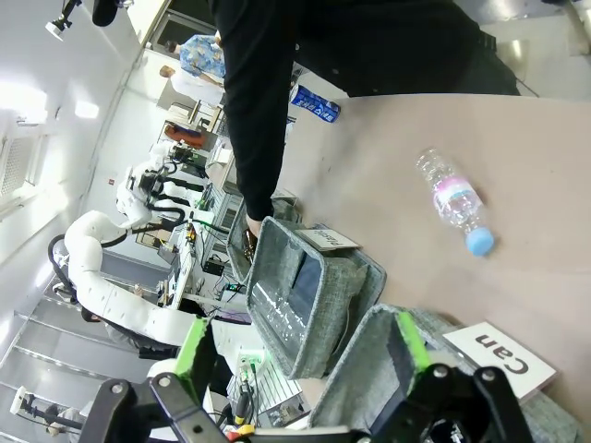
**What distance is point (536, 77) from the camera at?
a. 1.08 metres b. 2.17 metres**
a

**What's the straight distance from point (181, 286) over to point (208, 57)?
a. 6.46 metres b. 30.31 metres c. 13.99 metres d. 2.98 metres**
d

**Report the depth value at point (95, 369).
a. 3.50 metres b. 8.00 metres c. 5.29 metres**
a

